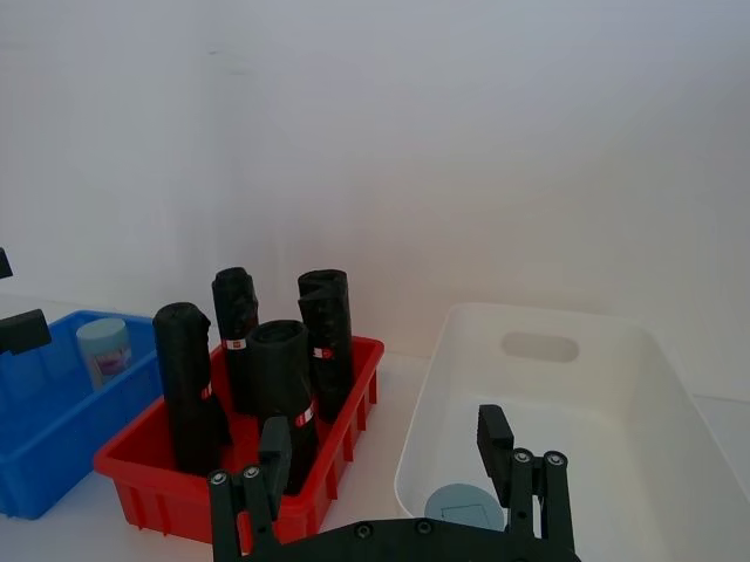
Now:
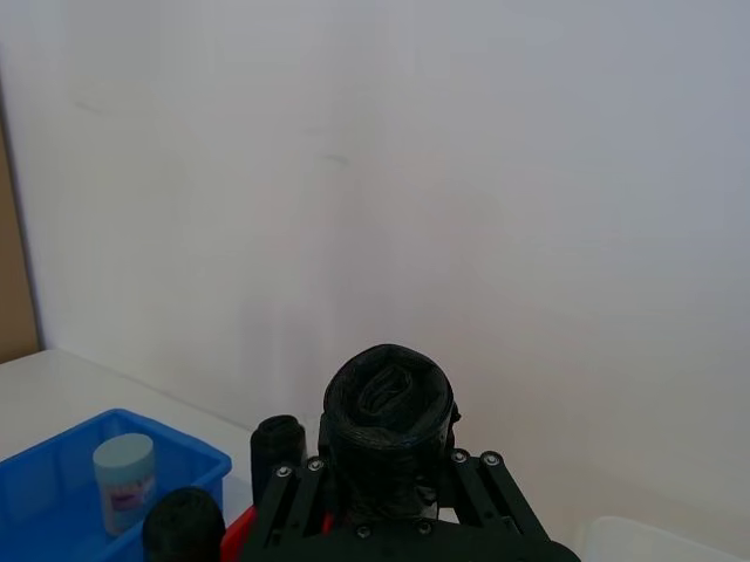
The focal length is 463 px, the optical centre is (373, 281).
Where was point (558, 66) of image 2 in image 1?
out of view
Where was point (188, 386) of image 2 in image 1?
[134, 298]
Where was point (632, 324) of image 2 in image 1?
[469, 172]
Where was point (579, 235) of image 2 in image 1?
[428, 113]
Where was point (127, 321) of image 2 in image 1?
[62, 251]
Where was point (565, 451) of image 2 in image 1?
[439, 274]
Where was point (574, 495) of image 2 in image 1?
[449, 305]
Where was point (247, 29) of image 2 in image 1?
out of view
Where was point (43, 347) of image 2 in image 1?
out of view
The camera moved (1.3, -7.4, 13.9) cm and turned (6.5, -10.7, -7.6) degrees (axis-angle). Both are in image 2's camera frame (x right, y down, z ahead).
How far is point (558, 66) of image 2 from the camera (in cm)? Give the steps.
Same point in image 1: out of view, so can't triangulate
Depth by eye ~ 33.5 cm
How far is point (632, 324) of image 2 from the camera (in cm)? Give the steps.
Same point in image 1: (469, 172)
Lens distortion: small
Without the rotation = (469, 172) rotated by (-6.5, 10.7, 7.6) degrees = (572, 241)
Shift in y = 241 - 324 = -83 px
Pixels from centre = 241 - 281 = -40 px
Depth = (focal length * move down - pixels from centre * move ahead) / shift = (463 * (-7.4) - (-40) * 13.9) / (-83) = (-3426.2 - (-556)) / (-83) = -2870.2 / (-83) = 34.6 cm
